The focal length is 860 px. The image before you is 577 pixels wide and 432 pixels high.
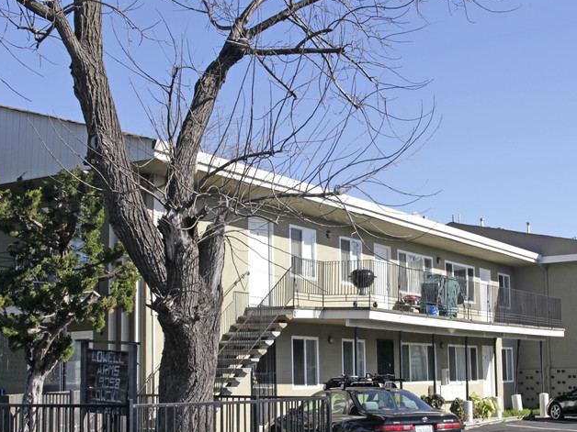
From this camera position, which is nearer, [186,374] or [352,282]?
[186,374]

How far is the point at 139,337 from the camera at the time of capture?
18340mm

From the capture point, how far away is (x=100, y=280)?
17104 millimetres

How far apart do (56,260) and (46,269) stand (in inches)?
11.1

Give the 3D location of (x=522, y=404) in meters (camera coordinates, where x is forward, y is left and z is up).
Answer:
(33.88, -9.45, -7.65)

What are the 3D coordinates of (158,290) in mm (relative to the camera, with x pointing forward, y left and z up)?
(11810, 1779, -1025)

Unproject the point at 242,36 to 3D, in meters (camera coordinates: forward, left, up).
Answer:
(12.39, 0.65, 2.56)

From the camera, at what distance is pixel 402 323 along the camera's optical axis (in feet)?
72.9

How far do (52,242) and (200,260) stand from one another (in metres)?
5.24

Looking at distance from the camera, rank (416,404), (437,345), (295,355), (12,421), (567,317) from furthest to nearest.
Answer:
(567,317) > (437,345) > (295,355) > (416,404) > (12,421)

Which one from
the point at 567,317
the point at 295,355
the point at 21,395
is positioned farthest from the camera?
the point at 567,317

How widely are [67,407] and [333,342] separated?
45.5 ft

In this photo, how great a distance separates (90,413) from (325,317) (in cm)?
1085

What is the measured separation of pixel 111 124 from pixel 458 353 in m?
20.4

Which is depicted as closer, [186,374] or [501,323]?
[186,374]

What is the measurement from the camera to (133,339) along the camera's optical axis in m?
18.3

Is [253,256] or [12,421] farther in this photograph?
[253,256]

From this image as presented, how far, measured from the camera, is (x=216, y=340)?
12.2 m

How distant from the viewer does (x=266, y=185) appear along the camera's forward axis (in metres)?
18.9

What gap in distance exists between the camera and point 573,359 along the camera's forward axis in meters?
33.9

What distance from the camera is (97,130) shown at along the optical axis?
1189cm

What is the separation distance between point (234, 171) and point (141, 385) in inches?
299

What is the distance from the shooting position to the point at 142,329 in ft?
60.4
